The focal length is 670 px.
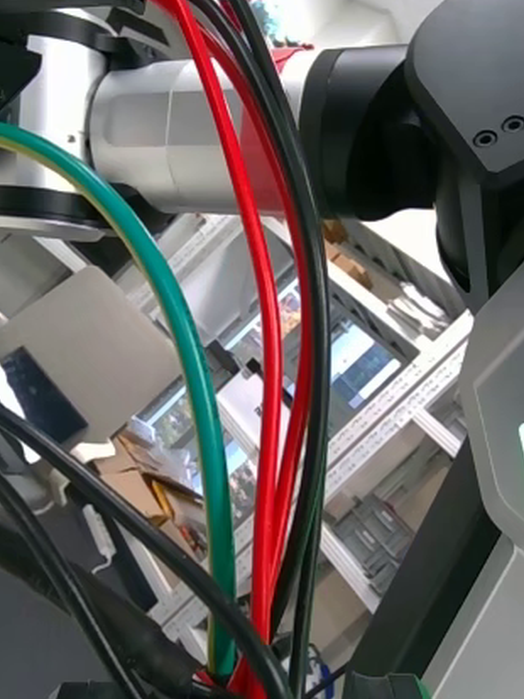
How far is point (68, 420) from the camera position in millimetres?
1740

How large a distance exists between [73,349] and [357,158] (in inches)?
62.01

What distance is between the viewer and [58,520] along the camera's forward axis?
281.3 cm

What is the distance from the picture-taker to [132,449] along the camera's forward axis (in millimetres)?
3282

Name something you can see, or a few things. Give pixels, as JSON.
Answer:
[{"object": "wires", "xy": [272, 366]}]

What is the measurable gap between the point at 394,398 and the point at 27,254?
181.4cm

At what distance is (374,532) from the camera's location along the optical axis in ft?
7.271

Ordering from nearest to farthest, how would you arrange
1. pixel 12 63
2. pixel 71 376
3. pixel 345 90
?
pixel 12 63 < pixel 345 90 < pixel 71 376

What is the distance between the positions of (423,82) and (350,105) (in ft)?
0.220

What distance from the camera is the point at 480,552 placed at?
217mm

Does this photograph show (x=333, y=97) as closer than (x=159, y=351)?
Yes

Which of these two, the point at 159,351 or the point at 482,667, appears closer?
the point at 482,667

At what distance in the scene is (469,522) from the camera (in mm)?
225

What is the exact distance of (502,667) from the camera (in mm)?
197

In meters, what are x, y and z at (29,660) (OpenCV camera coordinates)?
(-0.698, 0.935, 1.910)

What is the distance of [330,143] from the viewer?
0.373 metres

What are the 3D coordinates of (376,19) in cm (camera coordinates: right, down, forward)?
(60.2, -174.0, 363.0)

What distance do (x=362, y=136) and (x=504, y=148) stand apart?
0.109 m
